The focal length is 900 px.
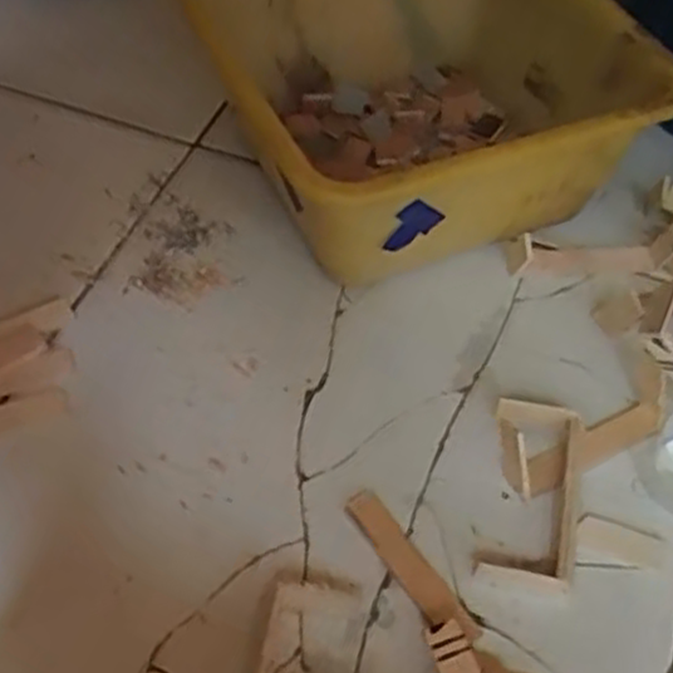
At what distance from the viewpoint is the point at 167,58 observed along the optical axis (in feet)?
2.39

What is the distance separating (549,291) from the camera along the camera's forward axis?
0.59 m

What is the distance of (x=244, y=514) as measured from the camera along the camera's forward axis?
1.622 feet

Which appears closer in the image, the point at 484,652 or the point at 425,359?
the point at 484,652

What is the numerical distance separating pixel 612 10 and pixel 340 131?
0.21 meters

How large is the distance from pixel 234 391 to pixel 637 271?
11.09 inches

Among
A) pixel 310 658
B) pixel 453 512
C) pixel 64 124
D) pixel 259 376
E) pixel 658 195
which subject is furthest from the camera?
pixel 64 124

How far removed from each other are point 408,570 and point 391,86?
1.296 ft

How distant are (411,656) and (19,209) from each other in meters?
0.41

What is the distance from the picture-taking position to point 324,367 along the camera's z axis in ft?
1.82

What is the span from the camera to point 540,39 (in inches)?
25.32

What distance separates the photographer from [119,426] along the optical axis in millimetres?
524

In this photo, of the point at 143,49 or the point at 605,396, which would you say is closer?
the point at 605,396

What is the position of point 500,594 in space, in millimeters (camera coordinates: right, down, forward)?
(86, 136, 468)

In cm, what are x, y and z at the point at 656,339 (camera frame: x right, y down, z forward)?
(17.4, 0.2, 48.4)

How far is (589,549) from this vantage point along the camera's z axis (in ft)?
1.58

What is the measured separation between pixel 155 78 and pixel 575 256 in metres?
0.36

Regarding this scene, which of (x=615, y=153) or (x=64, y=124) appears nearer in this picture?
(x=615, y=153)

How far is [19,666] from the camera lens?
44.1 cm

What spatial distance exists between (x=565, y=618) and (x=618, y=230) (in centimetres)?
29.4

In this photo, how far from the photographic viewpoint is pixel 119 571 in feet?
1.55

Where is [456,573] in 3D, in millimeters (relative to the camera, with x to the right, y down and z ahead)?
(64, 126, 475)

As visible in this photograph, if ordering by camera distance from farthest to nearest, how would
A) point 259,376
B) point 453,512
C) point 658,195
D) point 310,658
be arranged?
point 658,195
point 259,376
point 453,512
point 310,658
